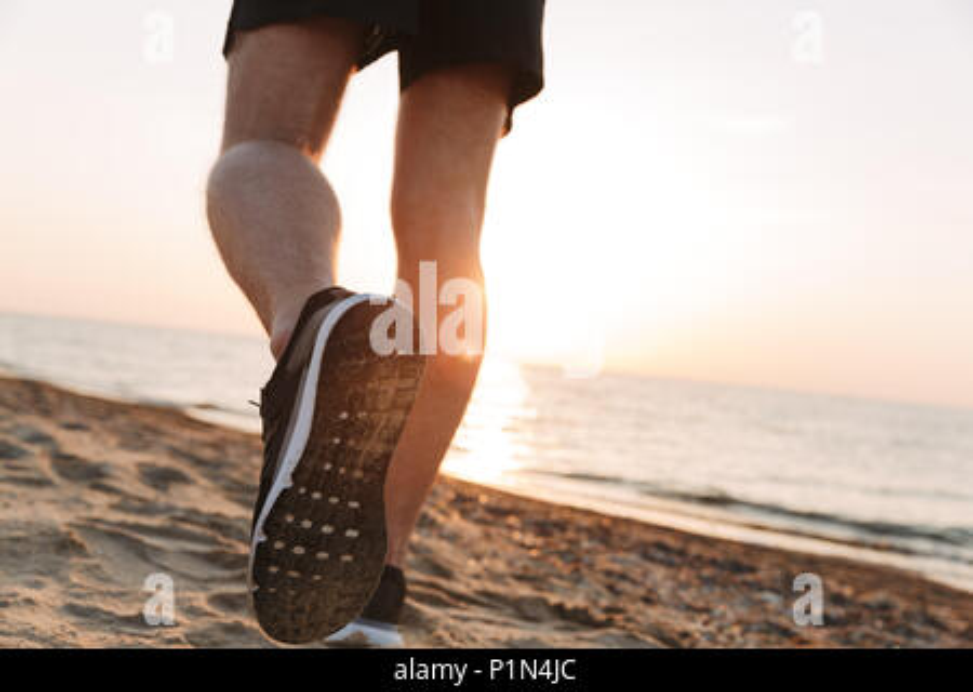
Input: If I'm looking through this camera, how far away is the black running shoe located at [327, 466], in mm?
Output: 815 mm.
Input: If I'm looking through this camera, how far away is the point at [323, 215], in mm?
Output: 864 mm.
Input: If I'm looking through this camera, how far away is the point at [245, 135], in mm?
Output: 887 mm.
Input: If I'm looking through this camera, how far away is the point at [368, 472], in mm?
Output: 841 mm.
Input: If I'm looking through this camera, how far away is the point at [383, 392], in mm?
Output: 835 mm.
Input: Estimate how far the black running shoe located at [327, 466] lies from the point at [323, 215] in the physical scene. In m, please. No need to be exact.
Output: 0.21 m.
